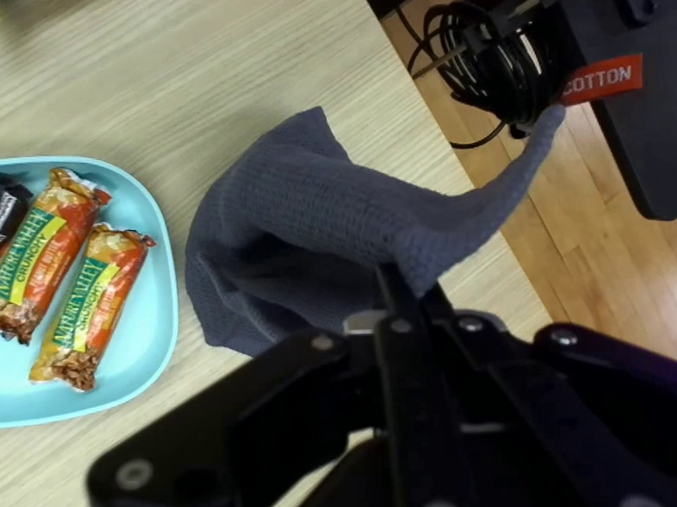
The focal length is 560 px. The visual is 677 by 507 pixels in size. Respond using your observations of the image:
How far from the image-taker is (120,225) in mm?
419

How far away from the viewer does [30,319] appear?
381 millimetres

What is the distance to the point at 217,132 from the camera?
1.435ft

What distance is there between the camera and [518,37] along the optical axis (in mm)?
499

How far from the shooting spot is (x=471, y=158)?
1321mm

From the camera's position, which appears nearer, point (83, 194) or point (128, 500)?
point (128, 500)

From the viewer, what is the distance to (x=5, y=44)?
15.10 inches

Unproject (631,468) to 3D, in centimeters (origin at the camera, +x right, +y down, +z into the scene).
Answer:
(4.0, 2.9, 8.0)

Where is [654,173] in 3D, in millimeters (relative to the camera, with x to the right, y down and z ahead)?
(249, -64, 463)

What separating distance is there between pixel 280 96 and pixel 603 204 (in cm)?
124.2

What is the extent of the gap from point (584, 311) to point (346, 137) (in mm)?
1222

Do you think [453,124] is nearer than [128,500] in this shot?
No

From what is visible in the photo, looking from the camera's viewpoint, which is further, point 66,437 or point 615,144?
point 615,144

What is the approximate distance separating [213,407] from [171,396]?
1.246 feet

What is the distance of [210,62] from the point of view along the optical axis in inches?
16.92

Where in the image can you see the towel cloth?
(326, 194)

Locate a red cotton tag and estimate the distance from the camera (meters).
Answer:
[603,79], 0.432 meters

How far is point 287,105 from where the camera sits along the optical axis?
45.3 cm

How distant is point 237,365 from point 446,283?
200 millimetres
